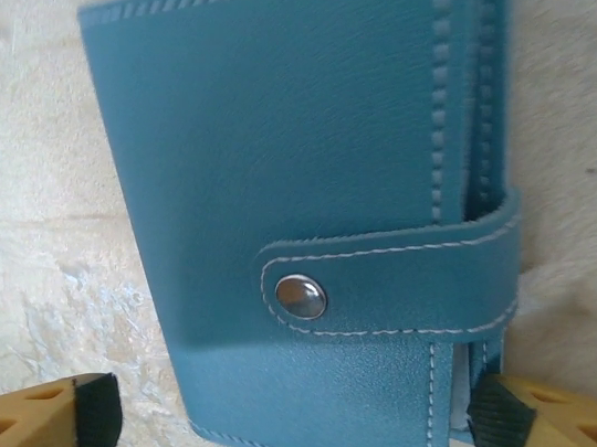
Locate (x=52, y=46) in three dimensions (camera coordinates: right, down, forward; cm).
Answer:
(-6.4, -4.6, 11.3)

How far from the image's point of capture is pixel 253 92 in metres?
0.070

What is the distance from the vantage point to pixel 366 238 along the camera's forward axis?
0.070 metres

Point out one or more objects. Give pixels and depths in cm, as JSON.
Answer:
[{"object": "card holder", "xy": [306, 197], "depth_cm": 7.3}]

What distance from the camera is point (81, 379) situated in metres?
0.086

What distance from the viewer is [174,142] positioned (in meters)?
0.079

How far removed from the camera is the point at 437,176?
0.064 metres

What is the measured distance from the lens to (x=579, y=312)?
0.083m

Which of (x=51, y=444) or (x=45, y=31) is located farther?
(x=45, y=31)

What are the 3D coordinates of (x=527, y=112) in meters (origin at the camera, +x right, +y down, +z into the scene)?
(0.038, -0.019, 0.073)

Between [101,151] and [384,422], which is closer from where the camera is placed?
[384,422]

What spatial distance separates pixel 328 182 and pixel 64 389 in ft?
0.207

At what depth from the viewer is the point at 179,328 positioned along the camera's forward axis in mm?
96

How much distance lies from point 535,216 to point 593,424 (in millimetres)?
35

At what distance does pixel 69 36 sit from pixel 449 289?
4.26 inches

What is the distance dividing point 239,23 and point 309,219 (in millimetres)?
32

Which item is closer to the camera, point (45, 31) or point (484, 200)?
point (484, 200)

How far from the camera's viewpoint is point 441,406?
0.258 ft
